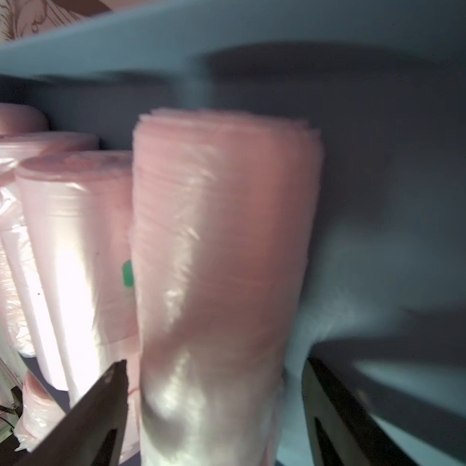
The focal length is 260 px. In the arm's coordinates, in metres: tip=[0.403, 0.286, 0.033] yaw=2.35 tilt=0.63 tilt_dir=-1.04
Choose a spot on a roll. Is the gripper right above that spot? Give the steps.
Roll: pixel (228, 169)
Where the gripper would land: (217, 377)
Gap right in the image ≈ 0.017 m
Gap up in the image ≈ 0.072 m
Image right, in the arm's axes = (cos(yaw), sin(yaw)) = (cos(2.35), sin(2.35)) = (-0.703, 0.711)
Image up, in the arm's axes = (-sin(yaw), cos(yaw)) = (-0.711, -0.703)
Move = gap right × image right + gap up × image up = 0.017 × (-0.703, 0.711) + 0.072 × (-0.711, -0.703) = (-0.063, -0.039) m
New position = tip + move = (0.403, 0.286) + (-0.063, -0.039) = (0.340, 0.247) m
Length of the move = √((-0.063)² + (-0.039)²) = 0.074 m
Lined up (within 0.02 m)? 0.074 ≥ 0.02, so no
